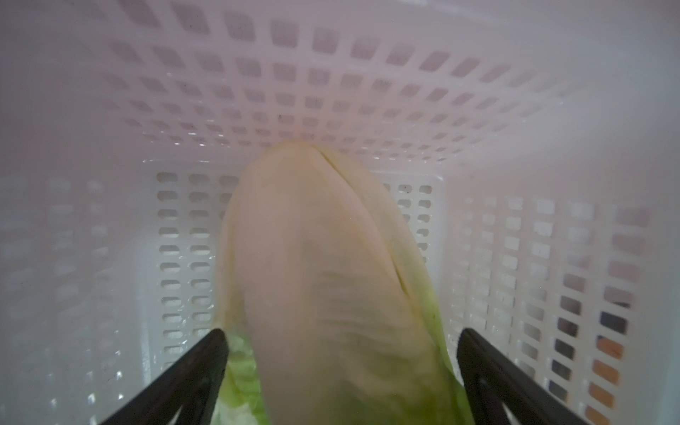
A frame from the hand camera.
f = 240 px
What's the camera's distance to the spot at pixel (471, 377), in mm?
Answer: 85 millimeters.
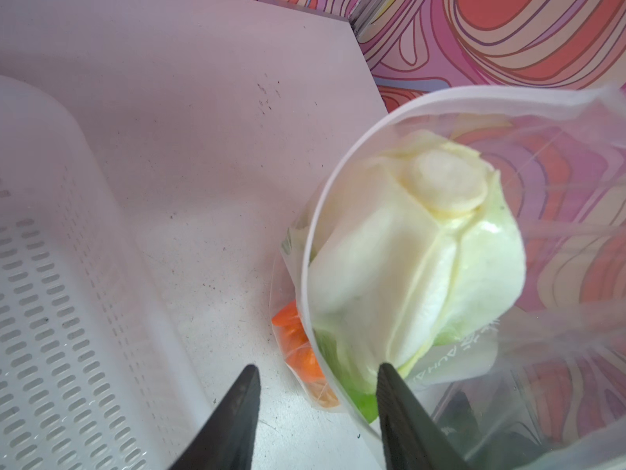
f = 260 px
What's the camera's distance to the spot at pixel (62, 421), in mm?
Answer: 207 millimeters.
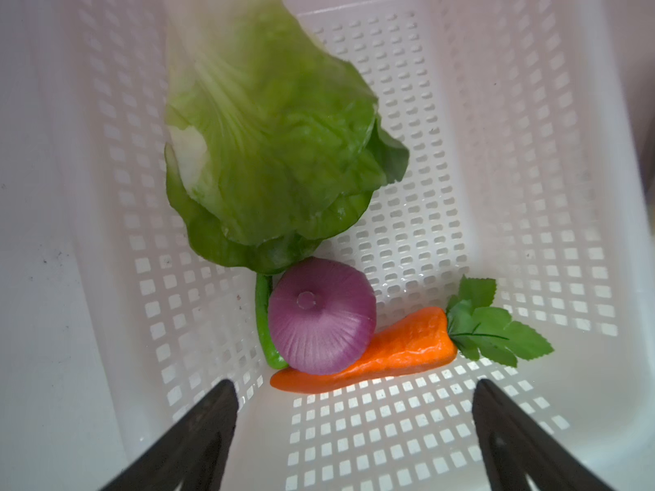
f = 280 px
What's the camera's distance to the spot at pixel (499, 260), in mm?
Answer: 207 millimeters.
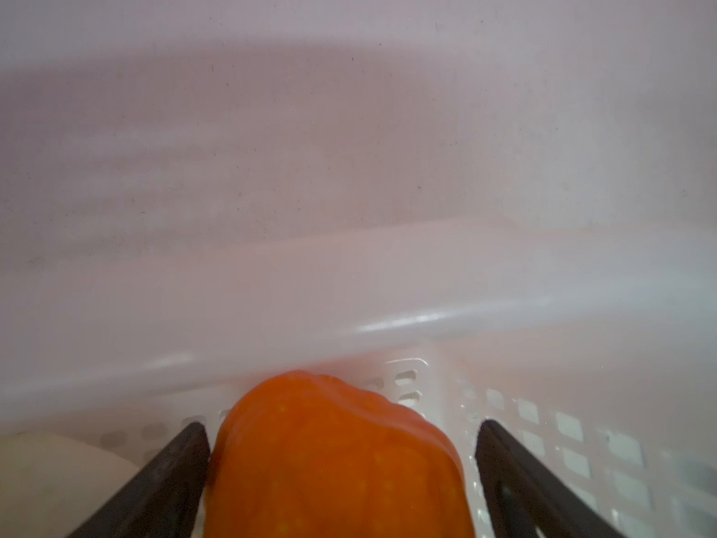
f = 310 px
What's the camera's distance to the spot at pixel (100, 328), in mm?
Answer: 127 millimeters.
